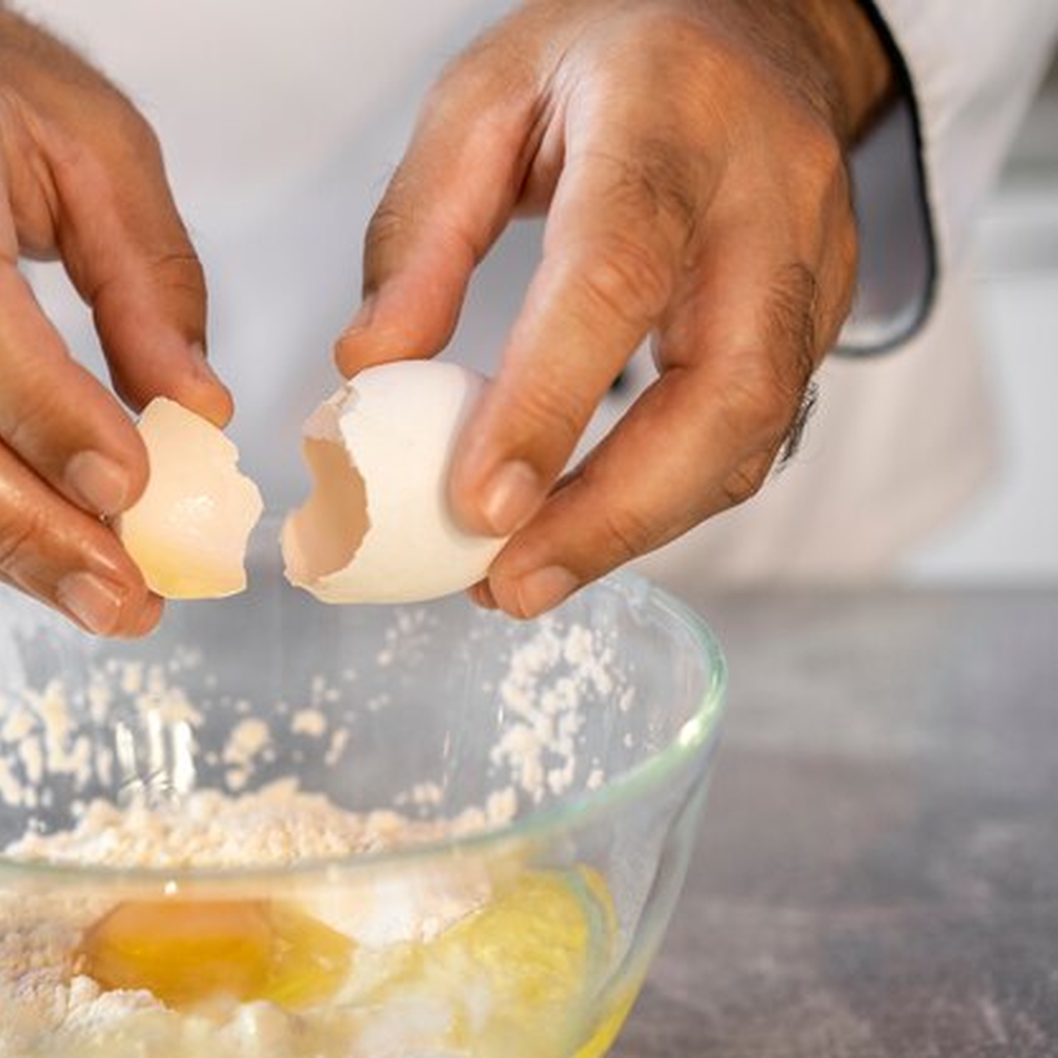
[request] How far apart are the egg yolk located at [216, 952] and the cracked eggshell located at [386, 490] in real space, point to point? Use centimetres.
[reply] 8.9 centimetres
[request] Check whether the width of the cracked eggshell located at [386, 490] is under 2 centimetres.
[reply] No
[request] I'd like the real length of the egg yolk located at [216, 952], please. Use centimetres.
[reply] 4.8 centimetres
